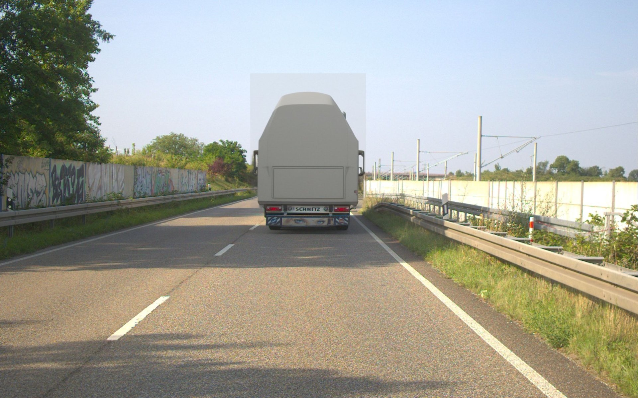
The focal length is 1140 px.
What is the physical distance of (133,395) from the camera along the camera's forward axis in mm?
7919

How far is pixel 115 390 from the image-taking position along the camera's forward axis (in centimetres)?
809

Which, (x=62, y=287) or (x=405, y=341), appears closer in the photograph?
(x=405, y=341)

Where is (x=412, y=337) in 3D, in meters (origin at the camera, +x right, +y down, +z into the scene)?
(0.92, 1.37, 11.00)

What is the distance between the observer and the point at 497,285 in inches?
600

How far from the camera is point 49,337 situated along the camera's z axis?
1073cm

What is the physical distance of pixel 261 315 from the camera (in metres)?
12.6

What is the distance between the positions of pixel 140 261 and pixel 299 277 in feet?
13.9

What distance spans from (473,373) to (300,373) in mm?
1345

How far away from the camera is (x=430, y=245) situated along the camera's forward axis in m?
24.2

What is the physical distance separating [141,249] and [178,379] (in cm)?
1559

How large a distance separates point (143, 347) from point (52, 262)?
34.8 ft

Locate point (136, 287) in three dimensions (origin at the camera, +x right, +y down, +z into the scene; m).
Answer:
(-2.49, 1.27, 15.73)

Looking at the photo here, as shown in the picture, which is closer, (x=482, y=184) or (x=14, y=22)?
(x=14, y=22)

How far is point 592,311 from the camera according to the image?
11.8 meters

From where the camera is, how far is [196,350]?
10.0 m

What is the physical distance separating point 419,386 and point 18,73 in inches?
921

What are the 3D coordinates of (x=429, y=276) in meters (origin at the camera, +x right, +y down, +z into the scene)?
(1.77, 1.28, 17.94)

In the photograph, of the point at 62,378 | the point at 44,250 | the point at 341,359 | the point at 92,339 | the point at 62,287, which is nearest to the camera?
the point at 62,378

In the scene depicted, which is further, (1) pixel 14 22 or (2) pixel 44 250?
(1) pixel 14 22

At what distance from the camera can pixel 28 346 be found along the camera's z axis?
1015 centimetres

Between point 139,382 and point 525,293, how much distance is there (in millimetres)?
6890

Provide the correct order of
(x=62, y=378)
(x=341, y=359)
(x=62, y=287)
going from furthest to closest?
(x=62, y=287), (x=341, y=359), (x=62, y=378)
